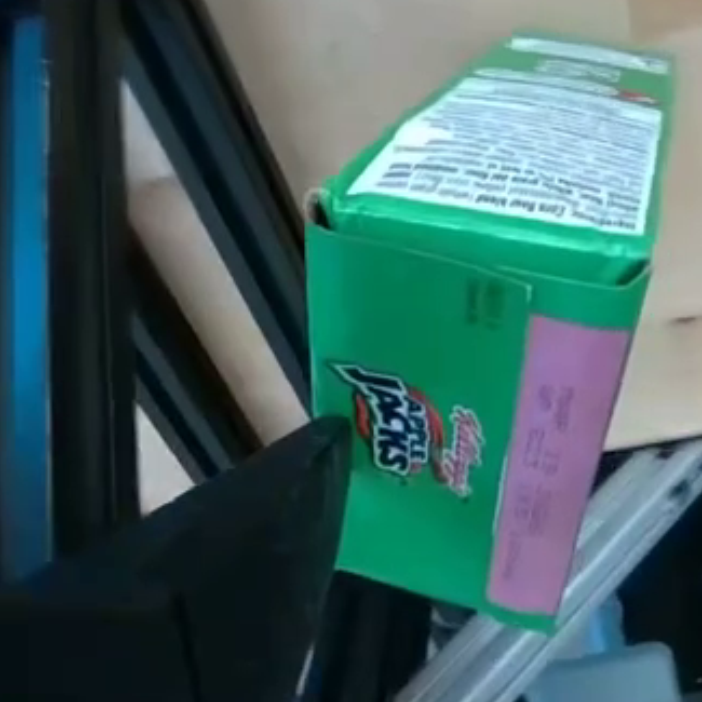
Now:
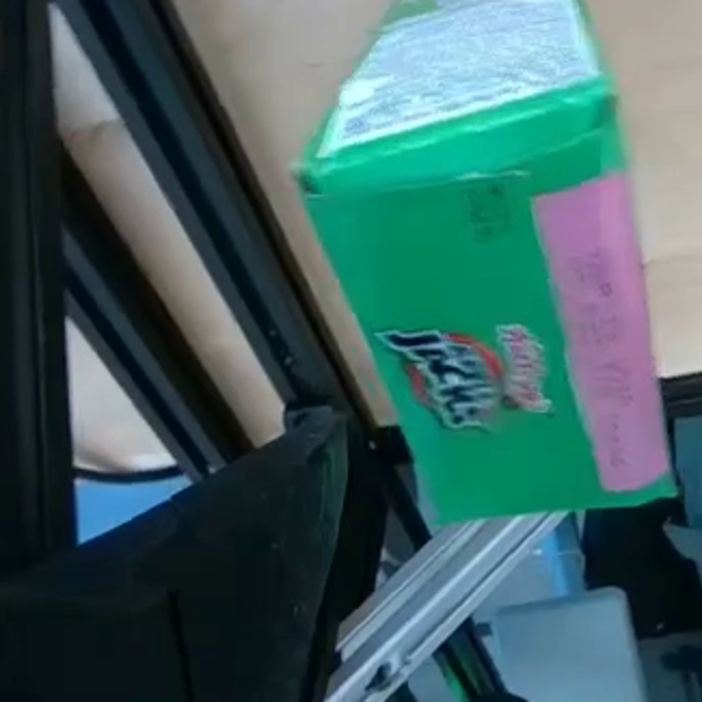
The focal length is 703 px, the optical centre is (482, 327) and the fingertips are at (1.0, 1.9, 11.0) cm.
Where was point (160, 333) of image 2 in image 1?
[207, 388]
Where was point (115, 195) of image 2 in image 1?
[167, 251]
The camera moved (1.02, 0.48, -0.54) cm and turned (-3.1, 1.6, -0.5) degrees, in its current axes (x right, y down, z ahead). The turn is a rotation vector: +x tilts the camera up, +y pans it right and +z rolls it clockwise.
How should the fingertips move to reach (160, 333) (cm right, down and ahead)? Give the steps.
Same point in image 1: (207, 388)
Lens distortion: small
Without the rotation = (207, 388) rotated by (3.1, -1.6, 0.5) degrees = (185, 348)
Shift in x = 185 - 160 = 25 px
Pixels from centre = 185 - 482 = -297 px
Depth = (focal length * move right - pixels from centre * move ahead) / shift = (703 * 1.02 - (-297) * (-0.54)) / 25 = (717.06 - 160.38) / 25 = 556.68 / 25 = 22.3 cm
Right of the camera = (x - centre x) * depth / focal length = (160 - 482) * 22.3 / 703 = -10.2 cm
Down from the camera = (y - centre y) * depth / focal length = (333 - 327) * 22.3 / 703 = 0.2 cm
Offset = (right, down, depth) - fingertips = (-10.2, 0.2, 22.3) - (1.0, 1.9, 11.0) = (-11.2, -1.7, 11.3) cm
Between the fingers? no
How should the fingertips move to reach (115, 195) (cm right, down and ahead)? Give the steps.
Same point in image 1: (167, 251)
Lens distortion: small
Without the rotation = (167, 251) rotated by (3.1, -1.6, 0.5) degrees = (141, 208)
Shift in x = 141 - 115 = 26 px
Pixels from centre = 141 - 482 = -341 px
Depth = (focal length * move right - pixels from centre * move ahead) / shift = (703 * 1.02 - (-341) * (-0.54)) / 26 = (717.06 - 184.14) / 26 = 532.92 / 26 = 20.5 cm
Right of the camera = (x - centre x) * depth / focal length = (115 - 482) * 20.5 / 703 = -10.7 cm
Down from the camera = (y - centre y) * depth / focal length = (195 - 327) * 20.5 / 703 = -3.8 cm
Offset = (right, down, depth) - fingertips = (-10.7, -3.8, 20.5) - (1.0, 1.9, 11.0) = (-11.7, -5.7, 9.5) cm
Between the fingers? no
